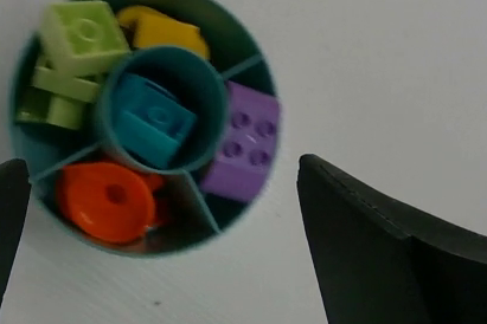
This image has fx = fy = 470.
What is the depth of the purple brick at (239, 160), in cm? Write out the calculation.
Physical size: about 5.9 cm
Edges: (229, 198), (258, 92)
Size in the image = sqrt((258 - 229)^2 + (198 - 92)^2) = 110 px
Distance = focal length * physical size / size in the image = 470 * 5.9 / 110 = 25.2 cm
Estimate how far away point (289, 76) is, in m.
0.383
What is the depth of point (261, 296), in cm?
35.2
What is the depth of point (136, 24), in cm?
27.3
